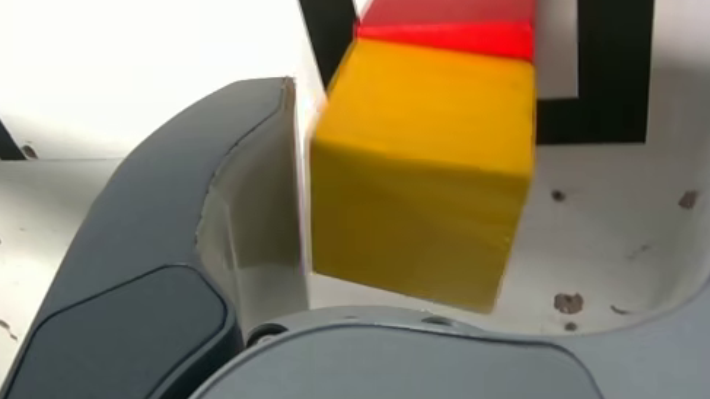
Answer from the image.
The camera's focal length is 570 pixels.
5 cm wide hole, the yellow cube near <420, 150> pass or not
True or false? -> true
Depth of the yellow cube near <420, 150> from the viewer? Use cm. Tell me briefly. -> Looks like 10.6 cm.
